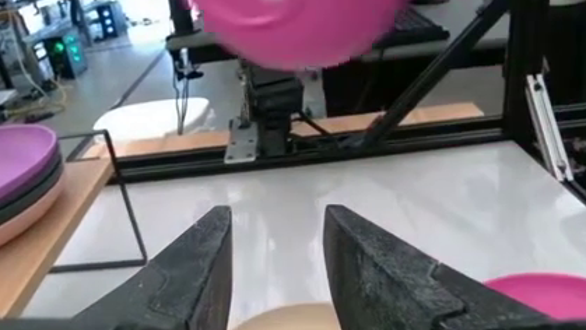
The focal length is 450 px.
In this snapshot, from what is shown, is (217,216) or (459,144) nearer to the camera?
(217,216)

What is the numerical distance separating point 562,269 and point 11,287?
494 mm

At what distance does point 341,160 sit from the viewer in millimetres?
716

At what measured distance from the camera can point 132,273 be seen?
1.725 ft

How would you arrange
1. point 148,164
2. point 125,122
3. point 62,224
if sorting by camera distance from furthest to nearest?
point 125,122 > point 148,164 > point 62,224

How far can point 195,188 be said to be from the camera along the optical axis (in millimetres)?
689

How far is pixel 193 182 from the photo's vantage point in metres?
0.703

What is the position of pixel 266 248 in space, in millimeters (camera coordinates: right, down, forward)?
(-33, 100, 547)

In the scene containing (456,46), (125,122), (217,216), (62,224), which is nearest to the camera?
(217,216)

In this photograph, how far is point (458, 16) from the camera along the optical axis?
1140 millimetres

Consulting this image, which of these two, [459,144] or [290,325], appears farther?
[459,144]

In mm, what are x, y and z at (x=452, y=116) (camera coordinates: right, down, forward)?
(266, -82, 796)

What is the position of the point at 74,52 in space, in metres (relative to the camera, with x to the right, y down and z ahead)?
(-2.287, -1.180, 4.484)

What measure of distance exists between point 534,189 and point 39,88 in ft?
14.268

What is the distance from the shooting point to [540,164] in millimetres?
651

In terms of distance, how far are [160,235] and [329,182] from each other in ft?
0.818

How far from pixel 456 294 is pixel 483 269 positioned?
46.0cm

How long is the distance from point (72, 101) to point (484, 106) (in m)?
3.800

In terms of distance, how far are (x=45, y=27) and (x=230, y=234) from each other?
504.6cm

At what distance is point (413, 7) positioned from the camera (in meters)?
1.274

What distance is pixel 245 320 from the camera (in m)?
0.416

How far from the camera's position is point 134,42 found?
5.109 metres

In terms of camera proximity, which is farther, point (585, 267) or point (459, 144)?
point (459, 144)
